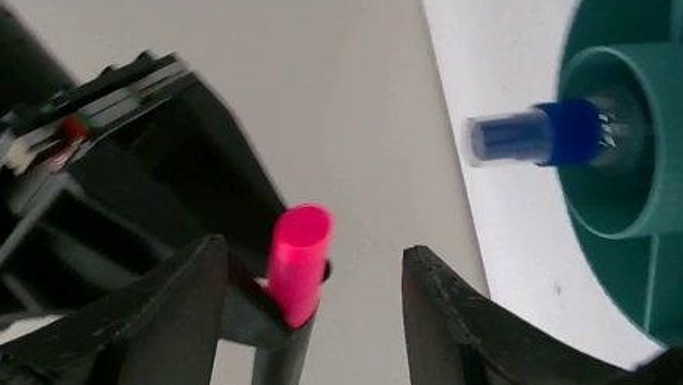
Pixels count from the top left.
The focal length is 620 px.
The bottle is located 11.3 cm from the end effector's fingertips.
